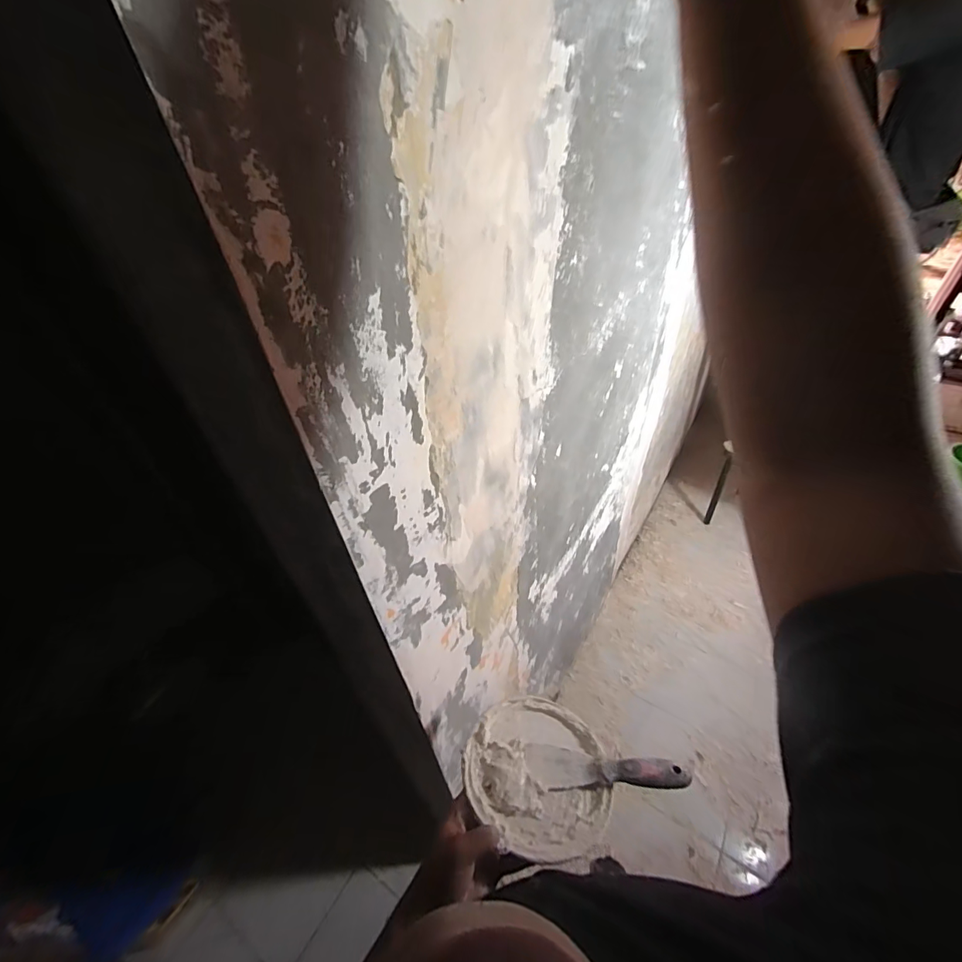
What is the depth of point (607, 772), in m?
0.524
